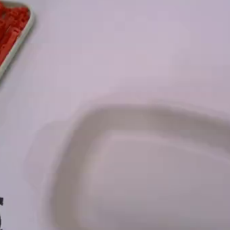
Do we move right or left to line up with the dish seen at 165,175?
Right!

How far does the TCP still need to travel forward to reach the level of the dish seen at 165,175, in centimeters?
About 12.9 centimeters.

